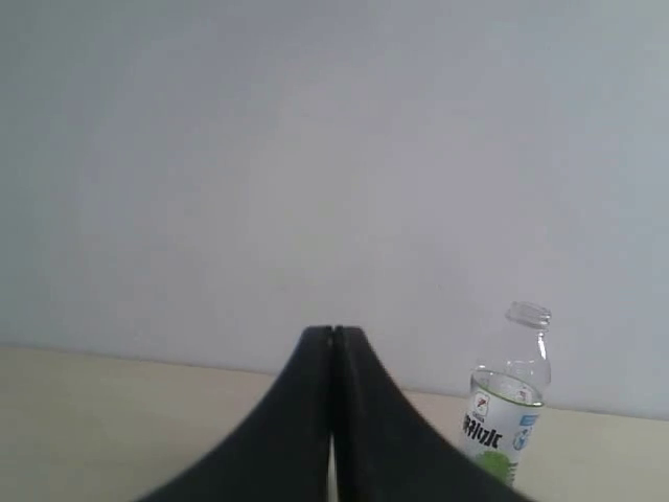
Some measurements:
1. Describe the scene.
A clear bottle with a white and green label stands on a light tan surface, towards the right. A plain, pale grey wall fills the background. A dark, pointed shape, likely part of the gripper, rises from the bottom edge near the middle.
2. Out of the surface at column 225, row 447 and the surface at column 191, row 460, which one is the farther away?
The surface at column 191, row 460
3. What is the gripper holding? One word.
Nothing
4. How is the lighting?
The lighting is dim, with the edges of the photo darker than the middle.
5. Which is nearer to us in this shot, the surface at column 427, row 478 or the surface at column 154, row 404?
The surface at column 427, row 478
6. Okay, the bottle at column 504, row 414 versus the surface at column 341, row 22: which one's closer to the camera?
The bottle at column 504, row 414
